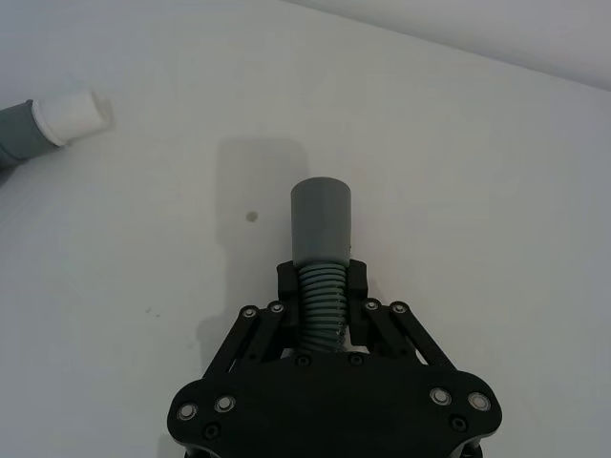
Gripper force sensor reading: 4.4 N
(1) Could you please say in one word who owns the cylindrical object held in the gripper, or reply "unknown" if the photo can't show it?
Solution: Unknown
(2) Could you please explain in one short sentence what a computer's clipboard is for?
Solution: It temporarily holds copied or cut data so that it can be pasted elsewhere.
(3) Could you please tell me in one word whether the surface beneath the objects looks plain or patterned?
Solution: Plain
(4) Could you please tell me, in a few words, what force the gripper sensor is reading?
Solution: It reads 4.4 N
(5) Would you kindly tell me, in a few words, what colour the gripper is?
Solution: Mostly black
(6) Of the point at column 215, row 418 and the plain grey cuff @ column 321, row 220, which is a longer way from the camera?
Solution: the plain grey cuff @ column 321, row 220
